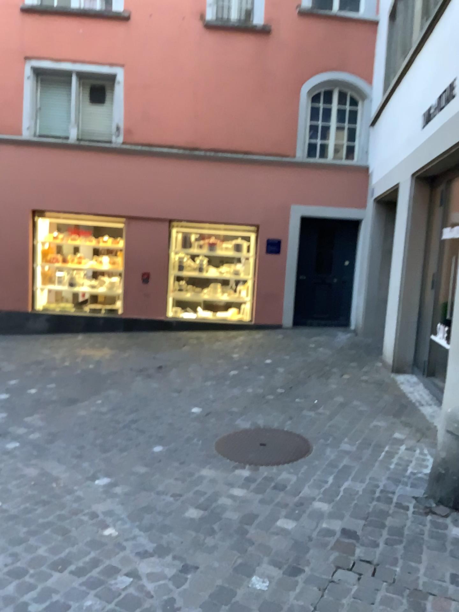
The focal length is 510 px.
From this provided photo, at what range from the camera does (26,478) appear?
10.7 ft

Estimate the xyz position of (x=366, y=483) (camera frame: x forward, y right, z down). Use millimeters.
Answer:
(3188, 856, 1145)

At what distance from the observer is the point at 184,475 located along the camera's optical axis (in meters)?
3.30

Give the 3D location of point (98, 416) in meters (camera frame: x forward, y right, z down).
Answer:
(4.52, -1.16, 1.03)

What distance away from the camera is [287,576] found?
88.5 inches

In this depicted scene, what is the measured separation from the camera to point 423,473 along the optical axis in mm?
3346

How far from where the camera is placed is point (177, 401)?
16.3 ft

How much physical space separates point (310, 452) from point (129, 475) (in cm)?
130

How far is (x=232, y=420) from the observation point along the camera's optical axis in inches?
174

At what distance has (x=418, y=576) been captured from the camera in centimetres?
225

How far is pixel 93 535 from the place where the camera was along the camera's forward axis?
8.36 ft

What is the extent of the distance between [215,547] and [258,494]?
61 centimetres

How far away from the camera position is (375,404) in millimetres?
4938

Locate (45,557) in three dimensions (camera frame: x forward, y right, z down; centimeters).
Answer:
(234, -84, 118)
